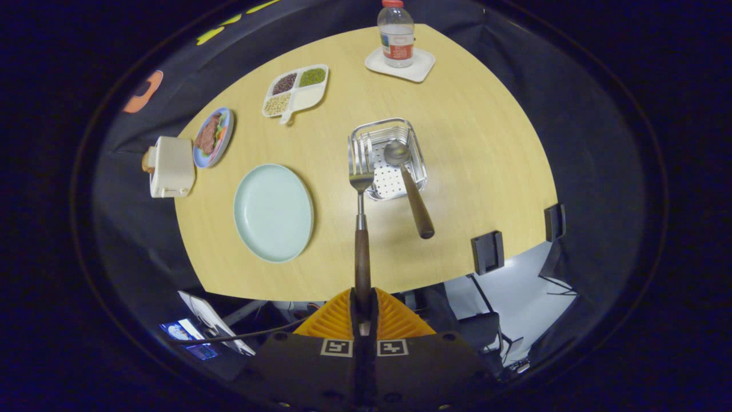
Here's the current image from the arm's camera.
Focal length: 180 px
<question>Report the depth value at the fork at (361, 189). A rough figure will do.</question>
<answer>173 millimeters</answer>
<question>Give the 3D distance separating the surface at (420, 337) and the surface at (281, 129). A rough figure will do.</question>
<answer>428 millimeters</answer>
<question>What is the distance between the fork at (361, 189) and the pale green plate at (273, 212), measured point to point? A rough figure will do.</question>
<answer>242 millimeters</answer>
